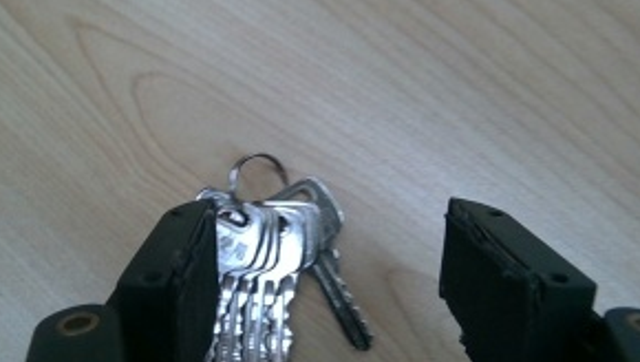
Pixel (193, 239) is how far from pixel (118, 155) (centimeters)?
Answer:
Around 7.8 cm.
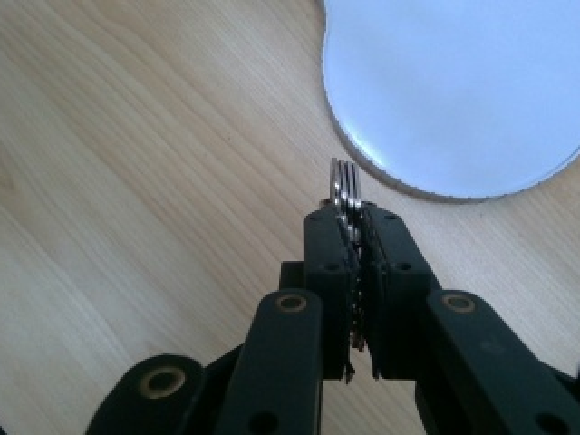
Pixel (216, 290) is how far from pixel (276, 58) (centimeters)?
Answer:
Around 15.1 cm.
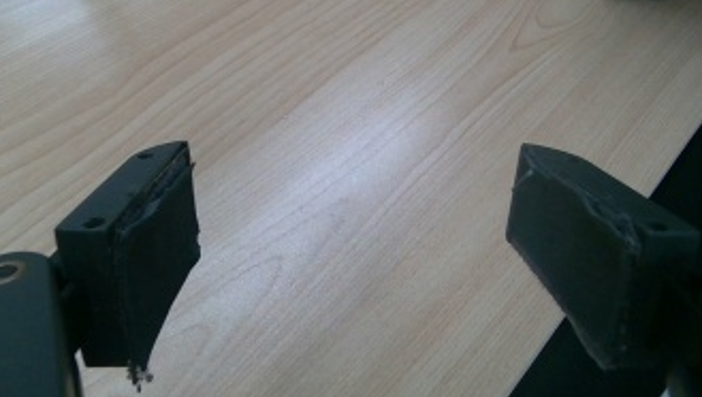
Pixel (88, 28) is how far from pixel (109, 351) (centimeters)?
Answer:
Around 22.8 cm.
